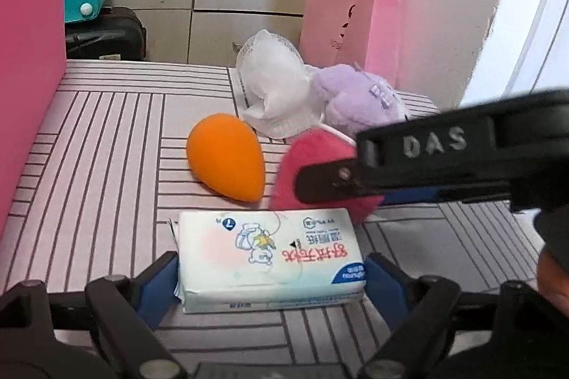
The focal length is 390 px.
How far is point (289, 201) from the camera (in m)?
0.195
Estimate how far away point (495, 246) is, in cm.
22.5
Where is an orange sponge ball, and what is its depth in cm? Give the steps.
Location: (224, 154)
Endpoints: (225, 114), (225, 196)
Size in pixels = 196 − 114 = 82 px
True size ≈ 4.5 cm
Distance from the camera = focal length × true size ÷ size in pixels = 390 × 4.5 ÷ 82 = 21.4 cm
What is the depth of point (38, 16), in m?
0.197
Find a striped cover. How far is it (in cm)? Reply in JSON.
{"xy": [107, 175], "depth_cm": 21.1}
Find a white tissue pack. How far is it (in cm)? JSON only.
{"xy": [241, 261], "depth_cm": 14.9}
